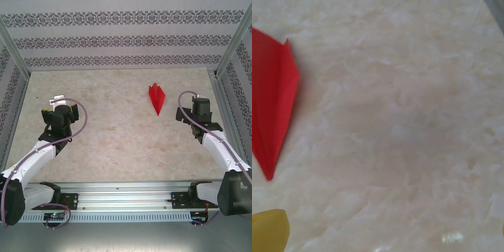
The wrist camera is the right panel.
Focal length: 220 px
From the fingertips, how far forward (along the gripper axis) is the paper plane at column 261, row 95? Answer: Approximately 188 mm.
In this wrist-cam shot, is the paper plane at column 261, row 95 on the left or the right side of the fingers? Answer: Hmm, left.
